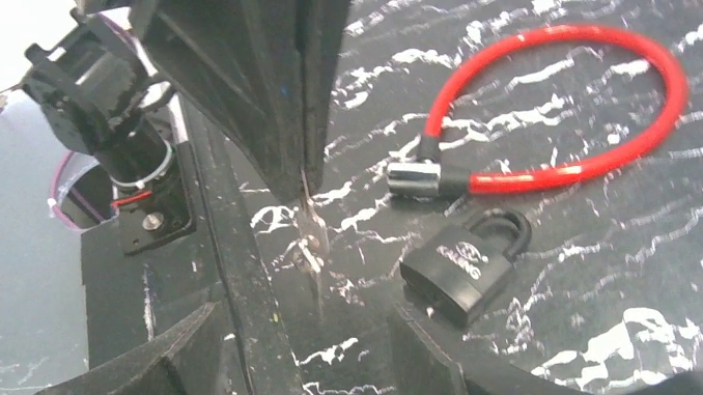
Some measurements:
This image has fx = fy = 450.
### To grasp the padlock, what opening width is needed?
5.2 cm

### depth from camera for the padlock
28.2 cm

